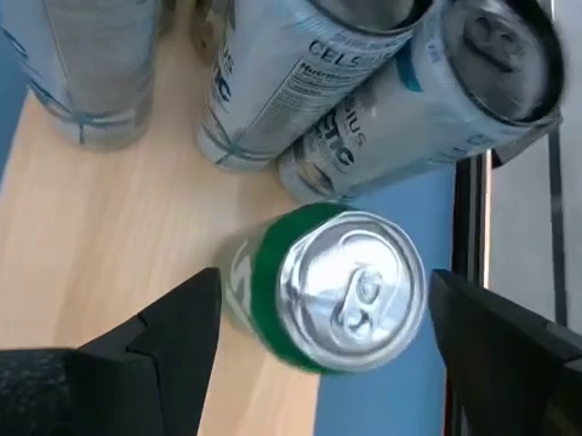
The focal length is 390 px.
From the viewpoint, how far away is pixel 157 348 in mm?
65

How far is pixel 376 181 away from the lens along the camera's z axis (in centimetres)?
19.1

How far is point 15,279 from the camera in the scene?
19.5 cm

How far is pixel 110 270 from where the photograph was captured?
0.696 ft

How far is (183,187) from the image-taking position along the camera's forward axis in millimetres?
235

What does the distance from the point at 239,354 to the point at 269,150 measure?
11.7cm

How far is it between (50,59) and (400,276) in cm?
14.6

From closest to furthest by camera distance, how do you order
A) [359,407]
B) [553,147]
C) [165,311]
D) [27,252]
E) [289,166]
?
[165,311] → [27,252] → [289,166] → [359,407] → [553,147]

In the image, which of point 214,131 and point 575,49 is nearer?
point 214,131

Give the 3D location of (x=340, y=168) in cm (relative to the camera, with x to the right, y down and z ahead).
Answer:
(2.4, -2.4, 19.5)

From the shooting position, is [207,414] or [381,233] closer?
[381,233]

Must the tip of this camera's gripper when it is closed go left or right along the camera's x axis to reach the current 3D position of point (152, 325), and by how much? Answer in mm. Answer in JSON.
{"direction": "left", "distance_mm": 37}

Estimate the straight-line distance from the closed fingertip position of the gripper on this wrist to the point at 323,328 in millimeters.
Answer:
19

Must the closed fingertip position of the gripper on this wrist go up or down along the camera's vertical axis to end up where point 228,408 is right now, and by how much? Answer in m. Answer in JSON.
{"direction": "down", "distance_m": 0.088}

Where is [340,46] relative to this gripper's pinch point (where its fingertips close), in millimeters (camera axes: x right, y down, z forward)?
(3, -69, 6)

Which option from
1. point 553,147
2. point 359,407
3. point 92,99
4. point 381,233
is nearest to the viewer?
point 381,233

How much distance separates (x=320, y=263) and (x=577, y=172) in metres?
2.013

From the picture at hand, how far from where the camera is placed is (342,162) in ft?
0.620

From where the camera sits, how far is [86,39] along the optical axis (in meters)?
0.132

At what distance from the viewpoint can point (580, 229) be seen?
163.1 centimetres

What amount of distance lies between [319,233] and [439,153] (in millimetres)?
61

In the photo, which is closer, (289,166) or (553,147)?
(289,166)

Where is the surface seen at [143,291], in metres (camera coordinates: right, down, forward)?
(-0.081, 0.040, 0.216)

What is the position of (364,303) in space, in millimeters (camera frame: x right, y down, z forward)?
(23, 27, 124)

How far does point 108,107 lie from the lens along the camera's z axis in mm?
178

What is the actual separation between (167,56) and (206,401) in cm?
20.6

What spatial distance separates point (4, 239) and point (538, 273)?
67.59 inches
